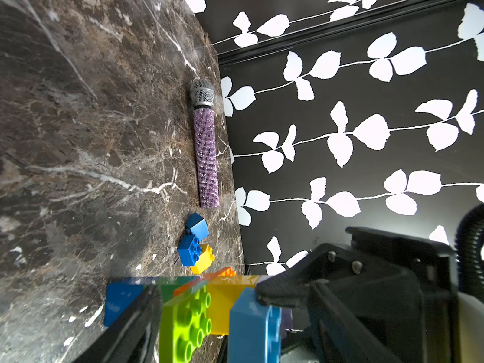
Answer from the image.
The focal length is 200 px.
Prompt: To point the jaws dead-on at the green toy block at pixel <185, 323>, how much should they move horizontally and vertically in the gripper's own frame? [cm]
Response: left 2.6; down 3.2

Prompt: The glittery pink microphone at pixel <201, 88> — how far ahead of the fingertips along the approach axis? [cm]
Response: 36.0

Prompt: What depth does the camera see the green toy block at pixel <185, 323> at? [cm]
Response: 11.4

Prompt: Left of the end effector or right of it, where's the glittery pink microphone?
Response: left

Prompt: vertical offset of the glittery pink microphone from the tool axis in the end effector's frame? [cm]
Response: up 5.1

